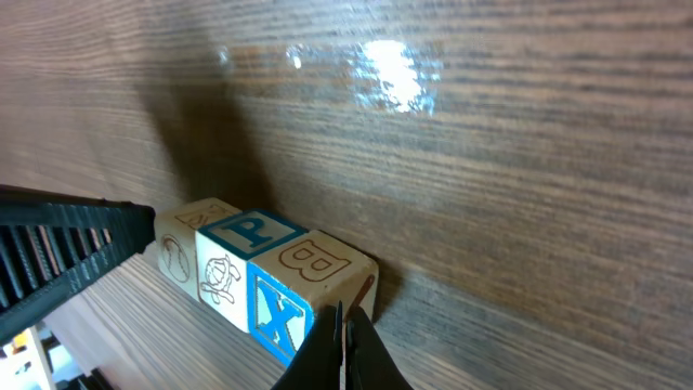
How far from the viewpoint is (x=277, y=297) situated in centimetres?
10.0

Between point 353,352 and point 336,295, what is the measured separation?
0.101ft

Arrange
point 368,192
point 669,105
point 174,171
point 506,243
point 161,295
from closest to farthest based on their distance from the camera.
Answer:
point 669,105
point 506,243
point 368,192
point 174,171
point 161,295

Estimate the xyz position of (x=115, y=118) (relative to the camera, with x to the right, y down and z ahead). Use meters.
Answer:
(-0.136, -0.045, 0.208)

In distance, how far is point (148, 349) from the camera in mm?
281

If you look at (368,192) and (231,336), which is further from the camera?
(231,336)

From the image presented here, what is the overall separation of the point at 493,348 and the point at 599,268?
0.04 meters

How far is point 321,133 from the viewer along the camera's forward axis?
0.378ft

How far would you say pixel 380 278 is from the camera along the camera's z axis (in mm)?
116

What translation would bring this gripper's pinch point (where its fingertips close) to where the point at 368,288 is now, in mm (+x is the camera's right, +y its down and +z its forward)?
(8, -5, 16)

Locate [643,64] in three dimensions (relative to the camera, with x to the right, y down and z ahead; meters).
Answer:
(0.055, -0.024, 0.064)

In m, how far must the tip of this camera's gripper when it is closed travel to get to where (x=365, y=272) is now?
0.02

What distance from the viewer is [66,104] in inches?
9.98

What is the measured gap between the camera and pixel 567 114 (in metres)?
0.07

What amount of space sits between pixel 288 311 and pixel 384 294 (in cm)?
3.4

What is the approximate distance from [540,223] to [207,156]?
13.5 centimetres

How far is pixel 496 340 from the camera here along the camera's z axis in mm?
96

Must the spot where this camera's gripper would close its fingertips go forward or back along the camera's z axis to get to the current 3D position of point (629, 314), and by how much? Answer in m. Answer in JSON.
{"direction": "back", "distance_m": 0.019}

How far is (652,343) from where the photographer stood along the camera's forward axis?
0.07 metres

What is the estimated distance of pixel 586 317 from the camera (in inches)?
3.18

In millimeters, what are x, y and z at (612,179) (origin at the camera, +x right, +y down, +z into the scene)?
(55, -3, 71)

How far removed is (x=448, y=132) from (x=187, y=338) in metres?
0.22

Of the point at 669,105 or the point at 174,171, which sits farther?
the point at 174,171

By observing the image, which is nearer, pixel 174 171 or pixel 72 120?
pixel 174 171

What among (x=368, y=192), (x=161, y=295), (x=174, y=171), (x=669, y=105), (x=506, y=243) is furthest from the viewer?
(x=161, y=295)

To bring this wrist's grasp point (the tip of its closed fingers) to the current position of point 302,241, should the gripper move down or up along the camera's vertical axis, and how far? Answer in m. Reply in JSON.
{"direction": "up", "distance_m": 0.019}

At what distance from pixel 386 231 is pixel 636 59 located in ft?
0.23
